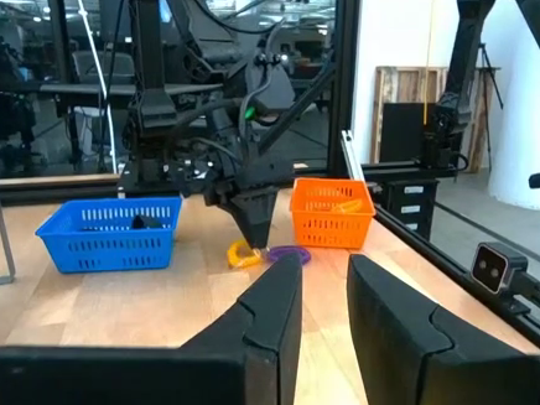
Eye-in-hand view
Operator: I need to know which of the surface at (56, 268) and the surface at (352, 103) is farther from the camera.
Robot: The surface at (352, 103) is more distant.
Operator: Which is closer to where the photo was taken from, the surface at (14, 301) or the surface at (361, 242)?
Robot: The surface at (14, 301) is the nearer one.
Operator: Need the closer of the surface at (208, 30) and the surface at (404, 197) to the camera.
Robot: The surface at (208, 30) is closer to the camera.
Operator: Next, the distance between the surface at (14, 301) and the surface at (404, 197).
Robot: Around 677 millimetres, point to point.
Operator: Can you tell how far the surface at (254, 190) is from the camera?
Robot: It's 464 millimetres away.
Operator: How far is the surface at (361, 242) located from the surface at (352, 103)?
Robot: Just about 313 millimetres.
